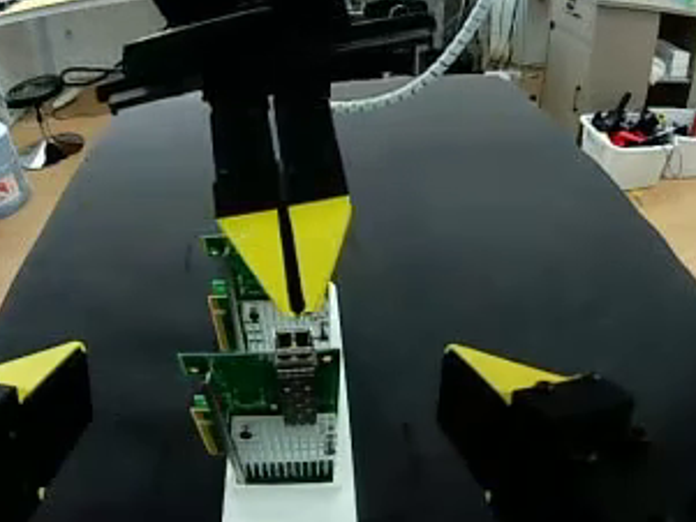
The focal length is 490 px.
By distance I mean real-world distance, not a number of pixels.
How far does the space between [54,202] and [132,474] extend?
1.895m

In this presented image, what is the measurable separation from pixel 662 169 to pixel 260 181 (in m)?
2.189

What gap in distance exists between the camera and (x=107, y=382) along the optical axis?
338 millimetres

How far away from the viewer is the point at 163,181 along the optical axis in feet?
1.814

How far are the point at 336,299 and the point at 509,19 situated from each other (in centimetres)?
254.9

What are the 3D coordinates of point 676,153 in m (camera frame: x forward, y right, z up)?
(1.794, 1.504, 0.389)

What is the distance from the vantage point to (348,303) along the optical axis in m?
0.412

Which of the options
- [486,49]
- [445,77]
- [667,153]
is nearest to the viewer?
[445,77]

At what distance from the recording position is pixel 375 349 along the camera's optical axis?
0.375m

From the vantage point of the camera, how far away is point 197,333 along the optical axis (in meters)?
0.382

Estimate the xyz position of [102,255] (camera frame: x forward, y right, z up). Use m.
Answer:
(0.447, -0.244, 0.000)

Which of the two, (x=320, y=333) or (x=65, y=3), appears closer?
(x=320, y=333)

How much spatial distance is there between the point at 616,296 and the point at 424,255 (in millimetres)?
192

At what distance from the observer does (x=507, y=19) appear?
240.3 cm

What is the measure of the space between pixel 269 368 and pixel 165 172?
0.451m

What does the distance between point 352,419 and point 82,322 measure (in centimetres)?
24.5

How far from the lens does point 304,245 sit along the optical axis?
158 millimetres

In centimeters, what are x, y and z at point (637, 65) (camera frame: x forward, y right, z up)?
(175.6, 132.3, 77.1)

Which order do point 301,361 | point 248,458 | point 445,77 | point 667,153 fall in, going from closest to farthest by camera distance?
point 301,361 < point 248,458 < point 445,77 < point 667,153

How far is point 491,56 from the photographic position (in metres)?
2.619

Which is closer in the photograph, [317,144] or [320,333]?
[317,144]

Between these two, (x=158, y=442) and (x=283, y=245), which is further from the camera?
(x=158, y=442)

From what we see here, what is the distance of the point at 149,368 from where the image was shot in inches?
13.84
